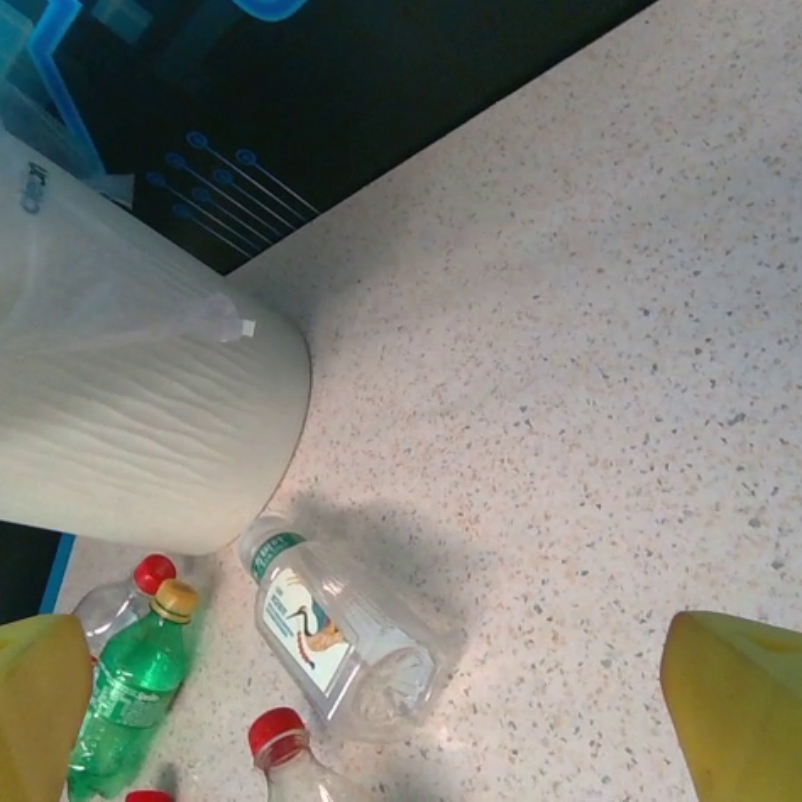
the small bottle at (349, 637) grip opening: 2.6 inches
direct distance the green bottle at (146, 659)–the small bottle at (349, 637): 9.1 inches
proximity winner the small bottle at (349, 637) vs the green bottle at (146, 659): the small bottle
